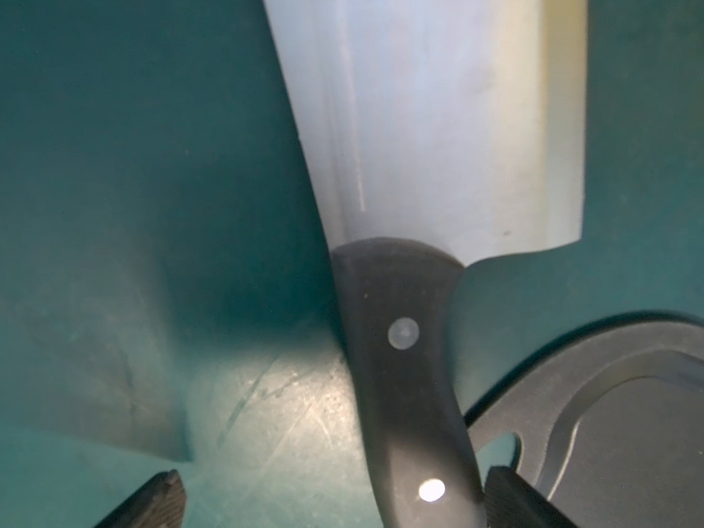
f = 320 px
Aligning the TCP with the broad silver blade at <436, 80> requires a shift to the right.
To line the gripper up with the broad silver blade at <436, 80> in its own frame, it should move 2.3cm to the right and 9.5cm up.
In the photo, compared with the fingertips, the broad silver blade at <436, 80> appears higher.
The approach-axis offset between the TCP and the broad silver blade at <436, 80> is 2.3cm.
